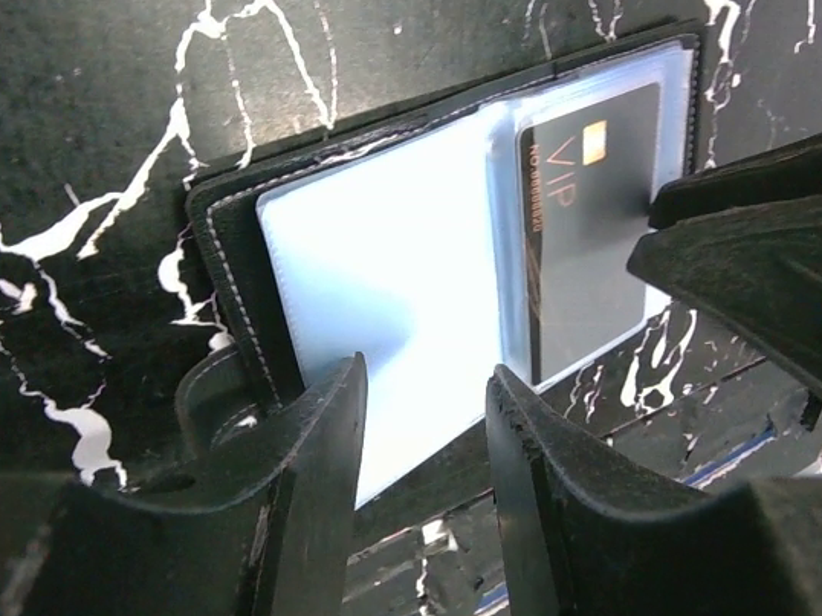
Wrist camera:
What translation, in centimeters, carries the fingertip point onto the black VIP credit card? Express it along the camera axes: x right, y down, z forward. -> [4.5, -5.6, 1.6]
